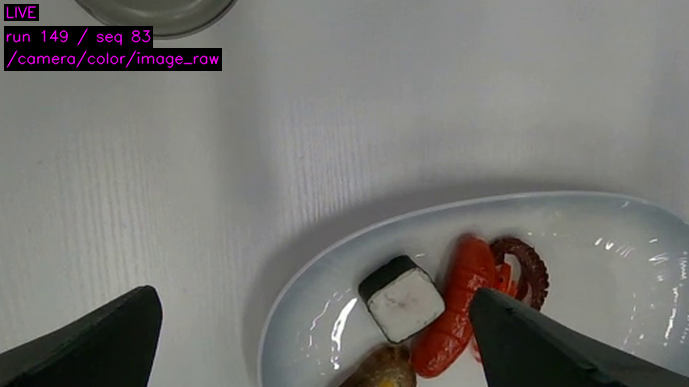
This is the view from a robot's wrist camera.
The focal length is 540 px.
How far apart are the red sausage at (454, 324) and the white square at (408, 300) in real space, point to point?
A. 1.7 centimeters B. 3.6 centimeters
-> B
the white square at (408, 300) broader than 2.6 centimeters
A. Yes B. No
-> A
